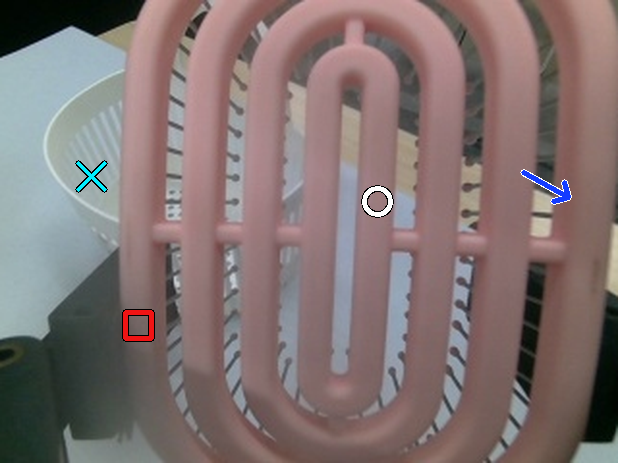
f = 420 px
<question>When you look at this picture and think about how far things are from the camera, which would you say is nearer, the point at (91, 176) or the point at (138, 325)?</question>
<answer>the point at (138, 325)</answer>
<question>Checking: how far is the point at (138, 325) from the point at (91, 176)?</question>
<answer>0.245 m</answer>
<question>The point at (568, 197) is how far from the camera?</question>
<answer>0.064 m</answer>
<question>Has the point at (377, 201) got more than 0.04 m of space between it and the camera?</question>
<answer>yes</answer>
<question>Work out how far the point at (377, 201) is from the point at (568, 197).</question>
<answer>0.028 m</answer>
